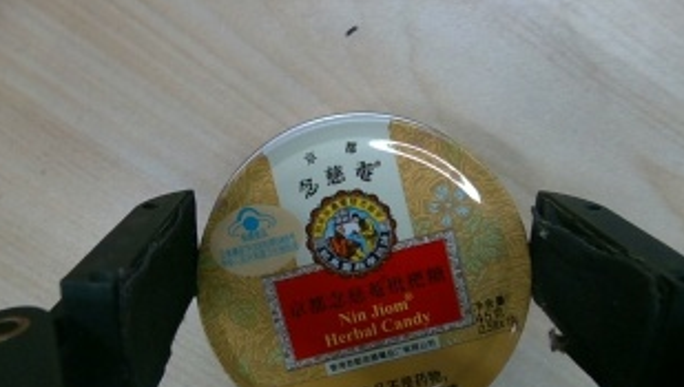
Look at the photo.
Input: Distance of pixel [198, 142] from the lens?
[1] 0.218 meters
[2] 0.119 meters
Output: [2] 0.119 meters
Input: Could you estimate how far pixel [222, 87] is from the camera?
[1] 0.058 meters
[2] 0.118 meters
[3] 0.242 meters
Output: [2] 0.118 meters
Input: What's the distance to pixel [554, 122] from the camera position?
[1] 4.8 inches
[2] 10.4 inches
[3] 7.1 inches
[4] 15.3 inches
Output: [1] 4.8 inches
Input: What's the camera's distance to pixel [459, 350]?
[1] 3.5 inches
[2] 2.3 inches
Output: [1] 3.5 inches
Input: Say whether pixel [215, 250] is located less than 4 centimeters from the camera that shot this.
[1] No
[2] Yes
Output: [1] No
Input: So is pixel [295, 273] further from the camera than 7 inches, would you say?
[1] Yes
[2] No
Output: [2] No
